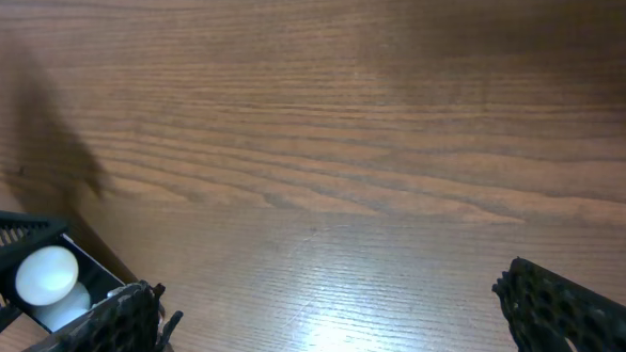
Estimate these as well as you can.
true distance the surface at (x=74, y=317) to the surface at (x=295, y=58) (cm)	31.4
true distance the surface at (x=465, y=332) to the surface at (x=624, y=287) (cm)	11.1
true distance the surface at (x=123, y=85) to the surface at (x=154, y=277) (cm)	20.1
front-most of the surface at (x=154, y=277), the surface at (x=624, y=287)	surface at (x=624, y=287)
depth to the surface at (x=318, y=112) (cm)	30.2
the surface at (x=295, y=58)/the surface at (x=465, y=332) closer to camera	surface at (x=465, y=332)
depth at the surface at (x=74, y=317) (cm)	32.1
